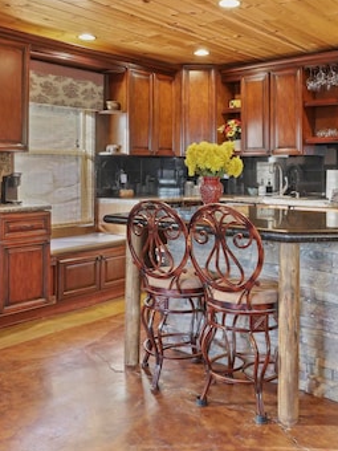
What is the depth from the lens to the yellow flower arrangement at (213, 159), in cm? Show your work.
Edge pixels: (184, 161), (242, 162)
Real size across the line of sight: about 35.9 cm
Size in the image = sqrt((242 - 184)^2 + (162 - 161)^2) = 58 px
Focal length: about 510 px
Distance from the camera = focal length * real size / size in the image = 510 * 35.9 / 58 = 315.7 cm
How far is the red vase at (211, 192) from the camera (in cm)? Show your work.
Edge pixels: (211, 176), (211, 203)
Real size across the line of sight: about 17.1 cm
Size in the image = 203 - 176 = 27 px
Distance from the camera = focal length * real size / size in the image = 510 * 17.1 / 27 = 323.0 cm
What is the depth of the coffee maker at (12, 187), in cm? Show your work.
Edge pixels: (12, 172), (9, 203)
Real size across the line of sight: about 26.1 cm
Size in the image = sqrt((12 - 9)^2 + (203 - 172)^2) = 31 px
Distance from the camera = focal length * real size / size in the image = 510 * 26.1 / 31 = 429.4 cm
